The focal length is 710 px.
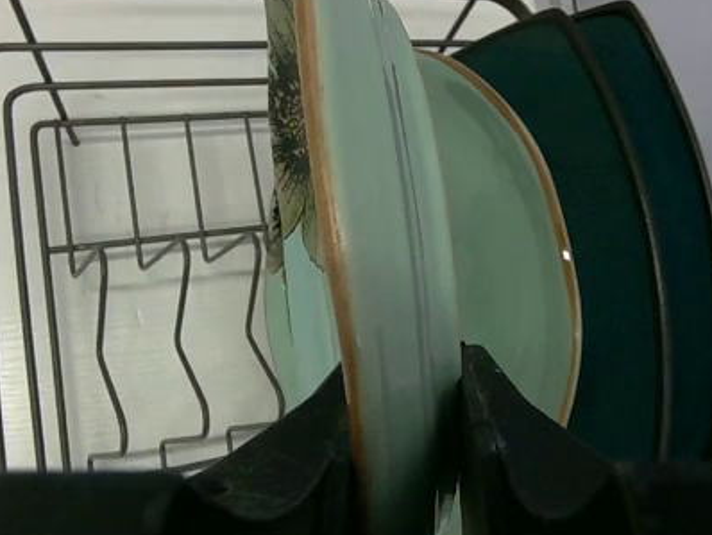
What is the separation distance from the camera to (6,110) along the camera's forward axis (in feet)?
1.16

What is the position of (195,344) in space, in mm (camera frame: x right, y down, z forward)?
(-79, 38, 361)

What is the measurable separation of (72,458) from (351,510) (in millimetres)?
293

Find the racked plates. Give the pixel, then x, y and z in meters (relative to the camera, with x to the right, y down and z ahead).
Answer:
(621, 226), at (0.086, -0.013, 0.221)

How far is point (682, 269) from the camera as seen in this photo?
0.720 ft

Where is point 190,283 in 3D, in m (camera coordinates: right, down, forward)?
(-0.083, 0.008, 0.367)

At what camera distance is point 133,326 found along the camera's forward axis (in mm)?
355

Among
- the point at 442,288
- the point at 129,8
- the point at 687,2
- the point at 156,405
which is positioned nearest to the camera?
the point at 442,288

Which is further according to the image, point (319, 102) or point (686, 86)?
point (686, 86)

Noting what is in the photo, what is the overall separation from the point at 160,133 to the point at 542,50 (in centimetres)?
21.5

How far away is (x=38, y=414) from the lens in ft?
1.11

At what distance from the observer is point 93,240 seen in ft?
1.18

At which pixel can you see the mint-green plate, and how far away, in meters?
(335, 190), 0.097 meters

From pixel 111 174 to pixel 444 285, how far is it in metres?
0.29

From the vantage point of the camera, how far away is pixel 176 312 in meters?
0.36

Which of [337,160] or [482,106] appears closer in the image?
[337,160]

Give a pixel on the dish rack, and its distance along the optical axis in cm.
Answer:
[49, 154], 36.0 cm

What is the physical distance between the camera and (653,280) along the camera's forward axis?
0.704 ft

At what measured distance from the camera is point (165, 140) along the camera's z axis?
377 mm
